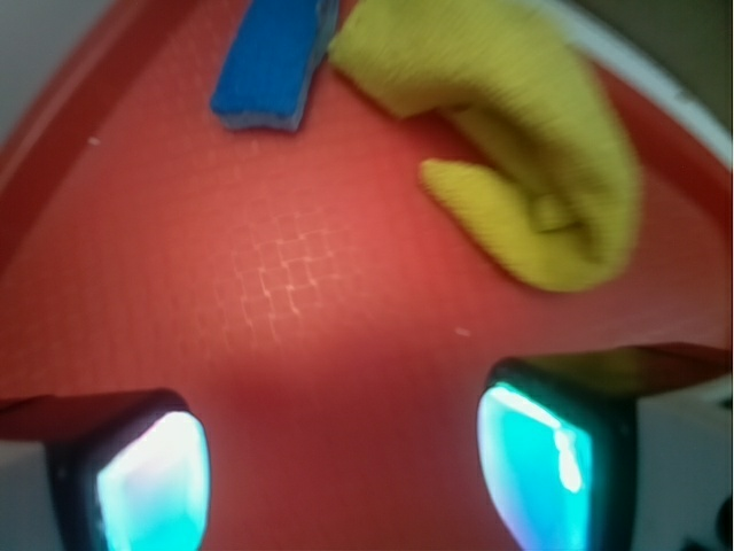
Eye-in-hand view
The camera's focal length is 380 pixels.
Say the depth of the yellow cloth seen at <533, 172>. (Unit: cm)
12.3 cm.
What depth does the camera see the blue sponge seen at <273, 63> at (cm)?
13.1 cm.
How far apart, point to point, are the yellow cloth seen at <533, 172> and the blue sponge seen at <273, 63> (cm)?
9.7 cm.
